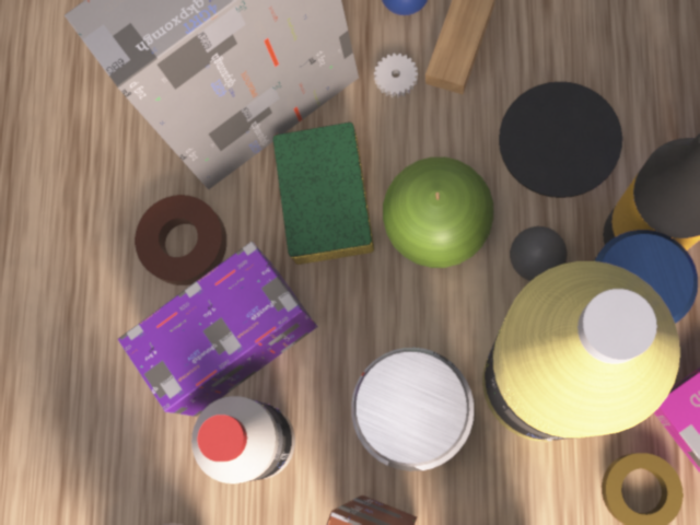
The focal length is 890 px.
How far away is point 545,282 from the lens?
0.447 metres

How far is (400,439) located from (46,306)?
32.8 cm

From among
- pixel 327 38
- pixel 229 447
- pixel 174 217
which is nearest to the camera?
pixel 229 447

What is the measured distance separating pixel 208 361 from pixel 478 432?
8.31 inches

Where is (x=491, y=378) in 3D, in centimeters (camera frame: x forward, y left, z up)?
(56.2, -8.9, -7.4)

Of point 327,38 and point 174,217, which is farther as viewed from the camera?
point 174,217

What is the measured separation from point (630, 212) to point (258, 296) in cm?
26.1

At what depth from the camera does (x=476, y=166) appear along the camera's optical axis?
2.349ft

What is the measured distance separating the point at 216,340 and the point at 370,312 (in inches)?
5.29

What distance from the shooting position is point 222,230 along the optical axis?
2.336 ft

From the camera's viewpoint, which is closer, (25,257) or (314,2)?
(314,2)

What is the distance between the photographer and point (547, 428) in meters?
0.477

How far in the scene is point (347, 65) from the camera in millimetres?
707

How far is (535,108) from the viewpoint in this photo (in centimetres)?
71.7

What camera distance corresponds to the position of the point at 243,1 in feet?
1.769

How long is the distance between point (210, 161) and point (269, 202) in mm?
63

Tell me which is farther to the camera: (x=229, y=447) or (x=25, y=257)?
(x=25, y=257)

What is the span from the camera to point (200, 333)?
2.056 feet

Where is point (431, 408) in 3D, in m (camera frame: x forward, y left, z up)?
(0.583, -0.053, -0.096)

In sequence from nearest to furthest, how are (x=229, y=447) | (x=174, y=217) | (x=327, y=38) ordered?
(x=229, y=447) < (x=327, y=38) < (x=174, y=217)

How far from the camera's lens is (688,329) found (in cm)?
67.2

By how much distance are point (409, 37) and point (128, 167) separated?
0.852 ft

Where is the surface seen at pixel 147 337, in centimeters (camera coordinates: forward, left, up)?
(63.0, 14.4, -5.3)
